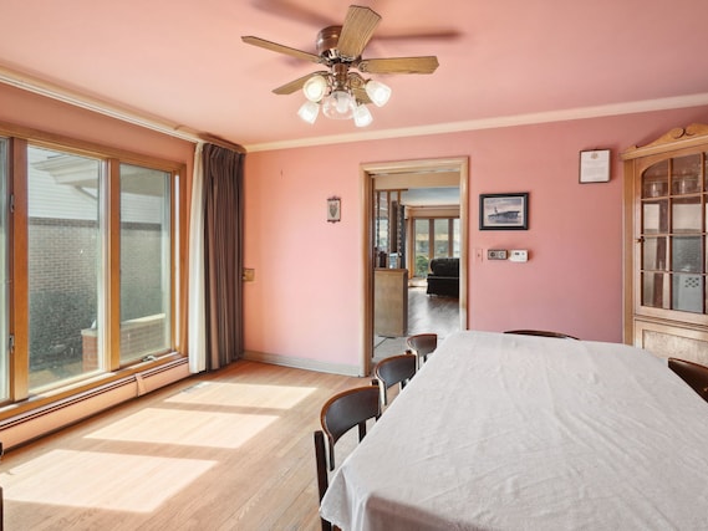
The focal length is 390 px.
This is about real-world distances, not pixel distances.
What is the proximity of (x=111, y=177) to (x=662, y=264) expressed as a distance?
14.1ft

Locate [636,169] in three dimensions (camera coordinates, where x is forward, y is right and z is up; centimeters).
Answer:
(286, 211, 71)

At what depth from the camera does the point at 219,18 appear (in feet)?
6.18

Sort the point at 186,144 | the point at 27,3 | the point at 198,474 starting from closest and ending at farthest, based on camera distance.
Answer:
the point at 27,3 → the point at 198,474 → the point at 186,144

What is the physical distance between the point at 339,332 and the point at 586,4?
3.25m

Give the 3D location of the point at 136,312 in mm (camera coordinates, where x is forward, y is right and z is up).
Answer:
(3525, -1968, -428)

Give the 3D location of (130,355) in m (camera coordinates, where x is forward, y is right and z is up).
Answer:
(3.46, -1.99, -0.80)

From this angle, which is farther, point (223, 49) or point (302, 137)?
point (302, 137)

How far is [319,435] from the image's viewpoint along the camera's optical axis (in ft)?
4.14

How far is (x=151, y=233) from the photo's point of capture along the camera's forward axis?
365cm

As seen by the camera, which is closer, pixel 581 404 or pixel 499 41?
pixel 581 404

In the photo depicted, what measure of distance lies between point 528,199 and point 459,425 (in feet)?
8.53

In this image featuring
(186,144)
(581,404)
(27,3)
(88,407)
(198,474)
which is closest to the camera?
(581,404)

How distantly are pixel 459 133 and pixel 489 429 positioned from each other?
115 inches

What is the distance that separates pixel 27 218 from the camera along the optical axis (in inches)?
106

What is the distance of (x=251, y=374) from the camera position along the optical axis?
4017mm

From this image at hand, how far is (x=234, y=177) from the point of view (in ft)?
14.2

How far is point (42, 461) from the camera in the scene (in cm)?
242

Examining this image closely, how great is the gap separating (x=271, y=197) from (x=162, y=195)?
1.11 meters

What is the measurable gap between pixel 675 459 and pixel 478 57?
211 cm

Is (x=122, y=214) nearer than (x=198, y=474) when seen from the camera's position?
No

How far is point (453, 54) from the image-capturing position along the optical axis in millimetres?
2193

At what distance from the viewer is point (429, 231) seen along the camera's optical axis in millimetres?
13017
